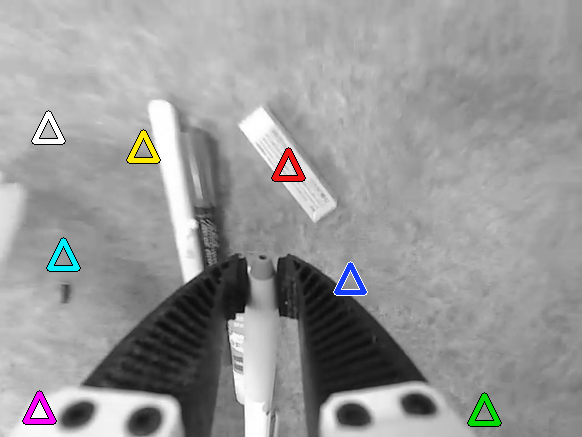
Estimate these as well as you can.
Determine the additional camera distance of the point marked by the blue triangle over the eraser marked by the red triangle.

3.1cm

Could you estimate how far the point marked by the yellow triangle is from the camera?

21.2cm

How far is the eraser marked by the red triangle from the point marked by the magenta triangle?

14.4cm

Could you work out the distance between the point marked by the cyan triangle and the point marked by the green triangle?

26.4cm

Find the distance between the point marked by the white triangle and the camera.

21.3cm

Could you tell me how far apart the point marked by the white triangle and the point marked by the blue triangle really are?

17.8cm

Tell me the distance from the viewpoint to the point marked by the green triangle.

24.7cm

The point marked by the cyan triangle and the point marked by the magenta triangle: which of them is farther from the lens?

The point marked by the cyan triangle

